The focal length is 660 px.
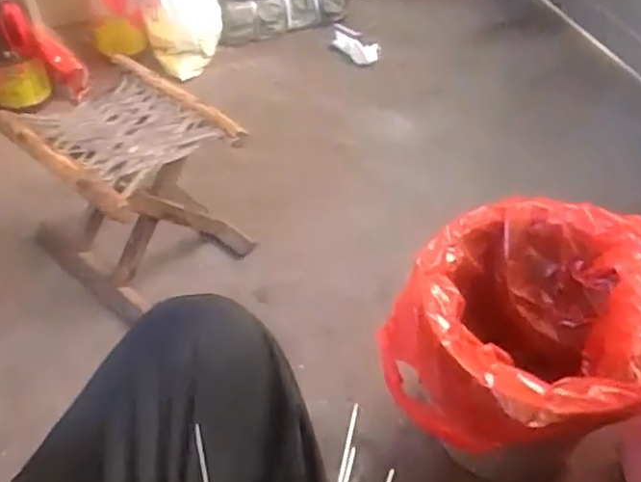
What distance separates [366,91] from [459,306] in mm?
753

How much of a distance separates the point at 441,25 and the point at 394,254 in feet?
2.288

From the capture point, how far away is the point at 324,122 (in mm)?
1265

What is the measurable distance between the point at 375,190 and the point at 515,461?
0.487m

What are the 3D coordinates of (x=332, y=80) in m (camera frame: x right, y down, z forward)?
(0.026, -0.342, 1.380)

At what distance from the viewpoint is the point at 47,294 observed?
3.282 feet

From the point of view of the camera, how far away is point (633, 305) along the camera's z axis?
2.250 feet

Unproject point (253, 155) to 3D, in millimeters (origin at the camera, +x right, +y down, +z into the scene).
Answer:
(-117, -150, 1139)

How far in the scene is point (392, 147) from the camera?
1.230 meters

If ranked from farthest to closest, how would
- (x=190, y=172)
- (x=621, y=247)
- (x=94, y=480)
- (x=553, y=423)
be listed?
(x=190, y=172), (x=621, y=247), (x=553, y=423), (x=94, y=480)

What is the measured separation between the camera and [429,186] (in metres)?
1.173

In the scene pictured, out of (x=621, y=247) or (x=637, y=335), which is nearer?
(x=637, y=335)

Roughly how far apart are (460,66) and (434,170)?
365mm

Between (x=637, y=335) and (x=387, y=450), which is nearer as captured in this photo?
(x=637, y=335)

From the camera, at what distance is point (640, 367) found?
25.71 inches

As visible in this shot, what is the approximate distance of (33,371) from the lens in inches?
36.18

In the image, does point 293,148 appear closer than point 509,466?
No

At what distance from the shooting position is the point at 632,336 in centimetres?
66.8

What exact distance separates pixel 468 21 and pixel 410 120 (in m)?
0.419

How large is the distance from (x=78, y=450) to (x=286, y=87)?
1024 millimetres

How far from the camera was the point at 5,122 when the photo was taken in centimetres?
87.3

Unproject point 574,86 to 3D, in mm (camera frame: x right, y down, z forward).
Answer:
(506, -309, 1306)

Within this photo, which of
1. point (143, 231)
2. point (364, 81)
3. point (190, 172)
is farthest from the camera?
point (364, 81)
